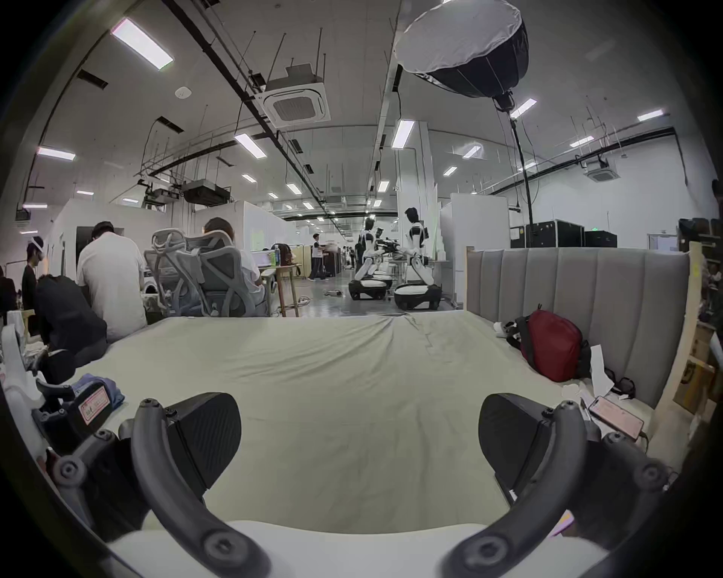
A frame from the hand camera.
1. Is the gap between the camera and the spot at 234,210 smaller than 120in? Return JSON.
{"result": false}
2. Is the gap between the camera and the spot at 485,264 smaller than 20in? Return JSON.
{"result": false}
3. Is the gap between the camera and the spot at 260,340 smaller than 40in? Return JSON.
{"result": true}
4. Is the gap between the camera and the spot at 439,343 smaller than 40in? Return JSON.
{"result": true}
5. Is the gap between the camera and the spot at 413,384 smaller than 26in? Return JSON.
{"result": true}
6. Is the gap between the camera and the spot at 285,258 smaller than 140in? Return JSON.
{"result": true}
